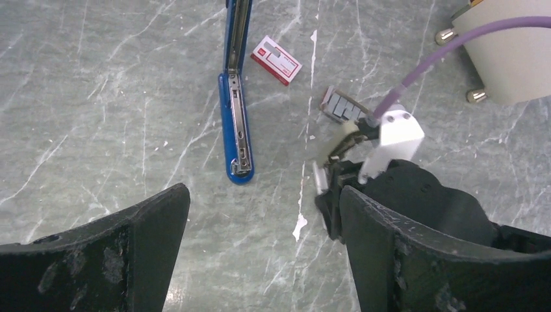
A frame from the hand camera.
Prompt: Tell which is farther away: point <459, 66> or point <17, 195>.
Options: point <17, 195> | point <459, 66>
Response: point <459, 66>

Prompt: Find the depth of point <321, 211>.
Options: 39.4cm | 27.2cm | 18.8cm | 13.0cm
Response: 39.4cm

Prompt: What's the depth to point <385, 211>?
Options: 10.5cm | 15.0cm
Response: 10.5cm

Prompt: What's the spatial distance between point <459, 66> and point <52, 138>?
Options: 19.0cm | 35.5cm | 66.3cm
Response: 66.3cm

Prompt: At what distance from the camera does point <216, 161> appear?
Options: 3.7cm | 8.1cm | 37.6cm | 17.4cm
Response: 37.6cm

